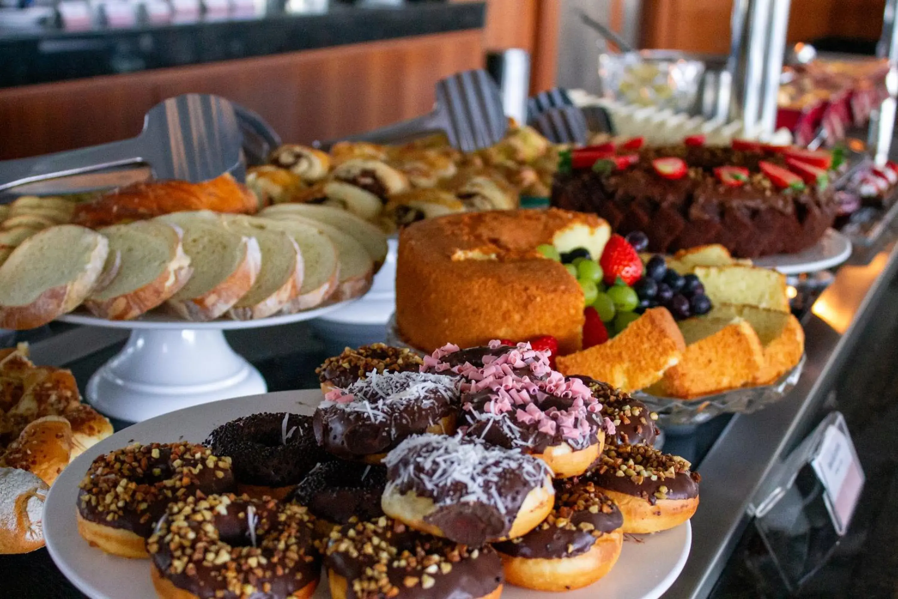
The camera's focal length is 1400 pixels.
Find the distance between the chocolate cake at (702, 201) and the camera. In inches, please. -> 55.0 in
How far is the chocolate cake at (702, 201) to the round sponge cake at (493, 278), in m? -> 0.388 m
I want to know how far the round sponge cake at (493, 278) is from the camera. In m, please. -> 1.087 m
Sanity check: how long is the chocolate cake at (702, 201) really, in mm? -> 284 mm
